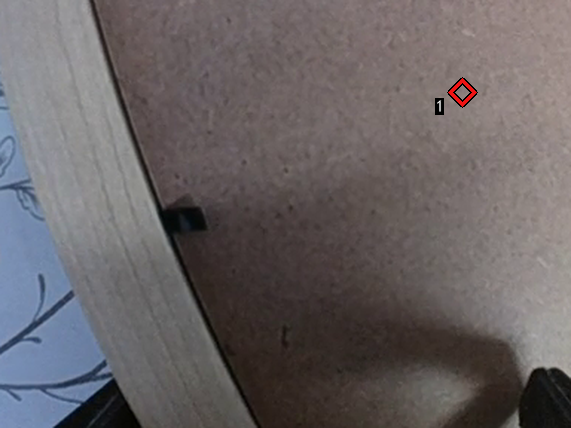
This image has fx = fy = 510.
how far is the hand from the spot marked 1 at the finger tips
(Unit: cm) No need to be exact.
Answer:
That's about 7 centimetres.
